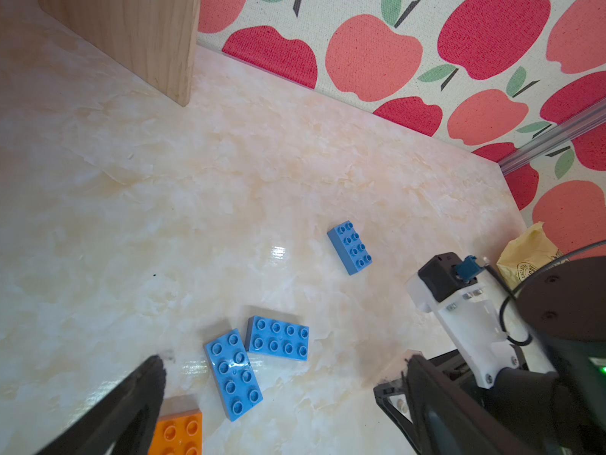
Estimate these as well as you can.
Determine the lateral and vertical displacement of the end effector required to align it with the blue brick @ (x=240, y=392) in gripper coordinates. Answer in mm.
Move the gripper 43 millimetres left and 142 millimetres down.
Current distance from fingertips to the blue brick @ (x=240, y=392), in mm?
The blue brick @ (x=240, y=392) is 167 millimetres away.
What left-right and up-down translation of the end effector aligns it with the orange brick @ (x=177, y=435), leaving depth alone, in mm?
86 millimetres left and 139 millimetres down, roughly.
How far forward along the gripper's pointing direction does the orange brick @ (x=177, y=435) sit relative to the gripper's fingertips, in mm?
44 millimetres from the fingertips.
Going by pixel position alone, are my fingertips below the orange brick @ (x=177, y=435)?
No.
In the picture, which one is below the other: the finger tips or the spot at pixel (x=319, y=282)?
The finger tips appear below the spot at pixel (x=319, y=282) in the picture.
